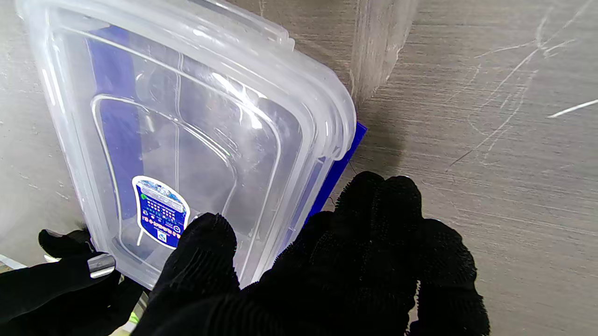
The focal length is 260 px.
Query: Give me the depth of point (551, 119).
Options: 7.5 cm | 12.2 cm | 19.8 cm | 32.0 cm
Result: 12.2 cm
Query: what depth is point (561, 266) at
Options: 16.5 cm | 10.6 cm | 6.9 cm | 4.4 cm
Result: 16.5 cm
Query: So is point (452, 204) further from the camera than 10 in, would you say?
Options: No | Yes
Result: No
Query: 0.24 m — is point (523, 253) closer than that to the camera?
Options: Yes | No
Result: Yes
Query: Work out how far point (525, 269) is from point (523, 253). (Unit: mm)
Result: 17 mm
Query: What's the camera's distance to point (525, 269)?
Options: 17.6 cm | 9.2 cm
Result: 17.6 cm
